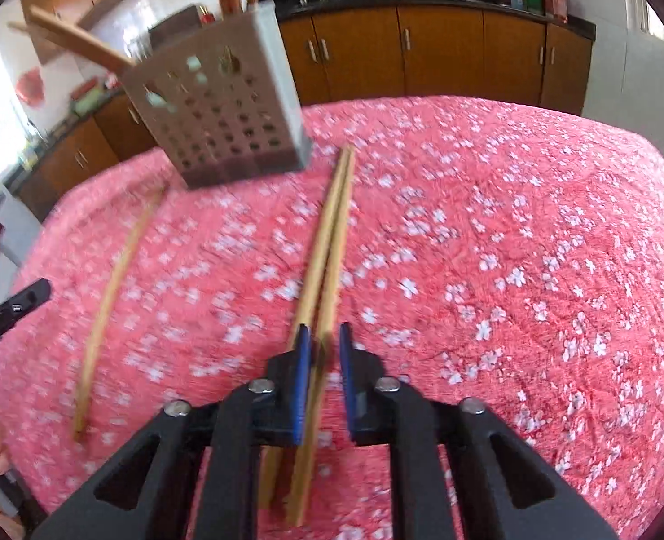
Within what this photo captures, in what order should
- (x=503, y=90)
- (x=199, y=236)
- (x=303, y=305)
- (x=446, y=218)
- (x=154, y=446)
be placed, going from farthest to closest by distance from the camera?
(x=503, y=90) → (x=199, y=236) → (x=446, y=218) → (x=303, y=305) → (x=154, y=446)

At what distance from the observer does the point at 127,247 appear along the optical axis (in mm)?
213

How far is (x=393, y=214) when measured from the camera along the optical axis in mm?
176

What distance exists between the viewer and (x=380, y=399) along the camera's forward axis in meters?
0.074

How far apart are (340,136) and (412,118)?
0.082 metres

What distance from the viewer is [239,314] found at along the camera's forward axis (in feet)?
0.495

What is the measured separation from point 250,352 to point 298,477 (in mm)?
69

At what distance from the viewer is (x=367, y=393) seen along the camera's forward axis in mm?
78

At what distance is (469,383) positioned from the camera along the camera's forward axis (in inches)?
4.30

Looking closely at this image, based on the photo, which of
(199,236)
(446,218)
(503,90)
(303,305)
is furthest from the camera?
(503,90)

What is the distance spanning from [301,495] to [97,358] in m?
0.178

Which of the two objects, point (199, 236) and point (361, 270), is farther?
point (199, 236)

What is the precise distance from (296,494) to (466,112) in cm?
35.9

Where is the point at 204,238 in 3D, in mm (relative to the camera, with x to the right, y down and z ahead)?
(-96, -24, 194)

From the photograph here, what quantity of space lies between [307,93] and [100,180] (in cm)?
111.9

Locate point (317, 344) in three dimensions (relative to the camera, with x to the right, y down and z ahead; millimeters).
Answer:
(-7, 37, 133)

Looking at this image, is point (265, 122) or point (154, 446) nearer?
point (154, 446)

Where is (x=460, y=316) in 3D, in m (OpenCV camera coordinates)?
(0.065, 0.024, 0.129)

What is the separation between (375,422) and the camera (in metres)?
0.068

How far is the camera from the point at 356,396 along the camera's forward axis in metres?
0.077

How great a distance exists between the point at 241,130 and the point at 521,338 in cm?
23.4

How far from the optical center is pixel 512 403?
98mm

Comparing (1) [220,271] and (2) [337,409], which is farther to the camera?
(1) [220,271]
